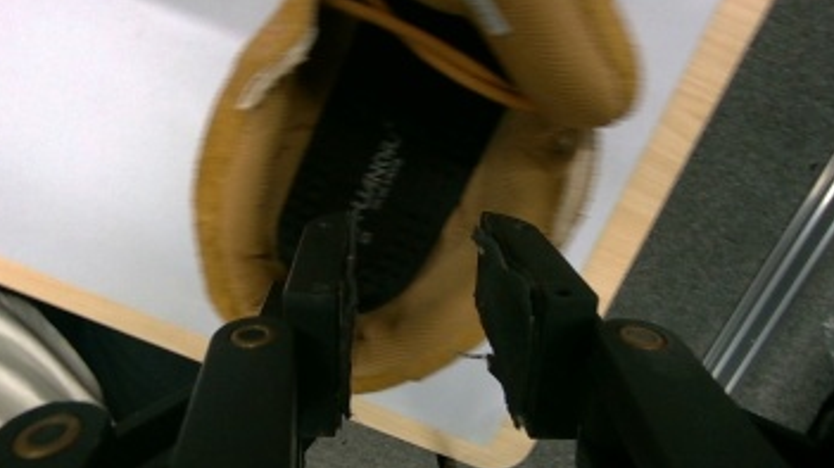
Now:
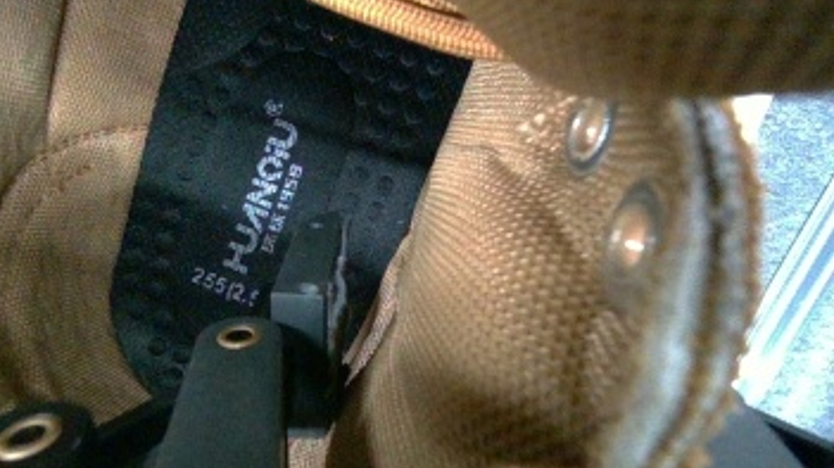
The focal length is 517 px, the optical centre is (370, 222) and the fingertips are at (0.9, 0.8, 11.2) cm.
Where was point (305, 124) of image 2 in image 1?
[406, 135]
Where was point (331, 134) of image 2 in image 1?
[421, 143]
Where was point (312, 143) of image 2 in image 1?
[410, 147]
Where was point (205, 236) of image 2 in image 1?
[337, 195]
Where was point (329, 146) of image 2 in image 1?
[420, 149]
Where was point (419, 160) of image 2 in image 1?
[469, 163]
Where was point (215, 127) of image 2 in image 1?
[348, 132]
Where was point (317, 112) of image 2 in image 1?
[410, 129]
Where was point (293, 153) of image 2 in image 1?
[398, 151]
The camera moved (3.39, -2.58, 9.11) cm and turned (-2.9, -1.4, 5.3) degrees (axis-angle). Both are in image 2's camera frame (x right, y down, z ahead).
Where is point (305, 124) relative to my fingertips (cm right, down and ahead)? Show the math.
Same point in image 1: (406, 135)
Lens distortion: small
With the camera's turn undone = (406, 135) rotated by (2.9, 1.4, -5.3) degrees = (410, 104)
Parallax in x = 410 − 305 = 105 px
Pixels from centre = 410 − 370 = 40 px
Depth = (focal length × move right − pixels from centre × move ahead) ÷ parallax = (517 × 3.39 − 40 × 9.11) ÷ 105 = (1752.63 − 364.4) ÷ 105 = 1388.23 ÷ 105 = 13.2 cm
Right of the camera = (x − centre x) × depth ÷ focal length = (305 − 370) × 13.2 ÷ 517 = -1.7 cm
Down from the camera = (y − centre y) × depth ÷ focal length = (124 − 222) × 13.2 ÷ 517 = -2.5 cm
Offset = (right, down, depth) − fingertips = (-1.7, -2.5, 13.2) − (0.9, 0.8, 11.2) = (-2.6, -3.3, 2.0) cm
If I closed now, would that point be between the fingertips? no
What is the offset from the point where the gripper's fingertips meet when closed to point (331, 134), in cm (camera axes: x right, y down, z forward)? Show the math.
Same point in image 1: (421, 143)
Lens distortion: small
With the camera's turn undone = (421, 143) rotated by (2.9, 1.4, -5.3) degrees = (425, 111)
Parallax in x = 425 − 331 = 94 px
Pixels from centre = 425 − 370 = 55 px
Depth = (focal length × move right − pixels from centre × move ahead) ÷ parallax = (517 × 3.39 − 55 × 9.11) ÷ 94 = (1752.63 − 501.05) ÷ 94 = 1251.58 ÷ 94 = 13.3 cm
Right of the camera = (x − centre x) × depth ÷ focal length = (331 − 370) × 13.3 ÷ 517 = -1.0 cm
Down from the camera = (y − centre y) × depth ÷ focal length = (134 − 222) × 13.3 ÷ 517 = -2.3 cm
Offset = (right, down, depth) − fingertips = (-1.0, -2.3, 13.3) − (0.9, 0.8, 11.2) = (-1.9, -3.1, 2.1) cm
If I closed now, would that point be between the fingertips? no
